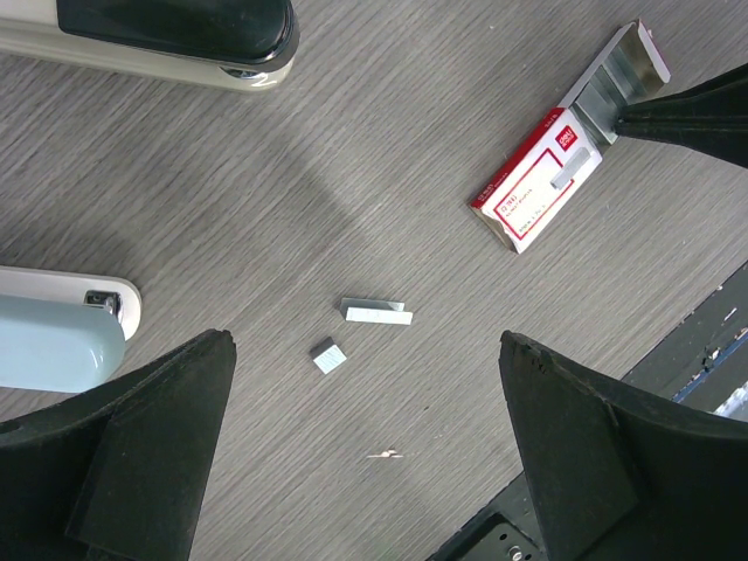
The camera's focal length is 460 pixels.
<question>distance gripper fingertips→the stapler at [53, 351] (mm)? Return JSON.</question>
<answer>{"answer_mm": 105}</answer>
